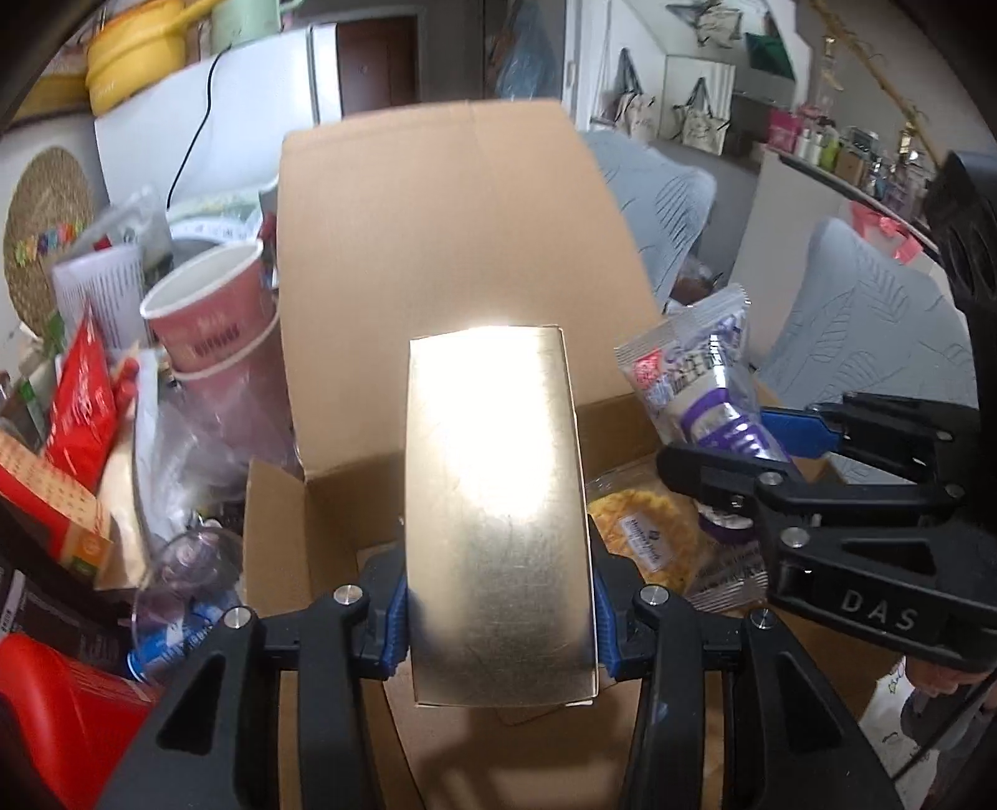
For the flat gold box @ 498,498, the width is 1.7in.
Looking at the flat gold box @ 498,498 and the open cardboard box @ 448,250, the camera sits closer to the flat gold box.
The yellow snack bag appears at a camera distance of 8.4in.
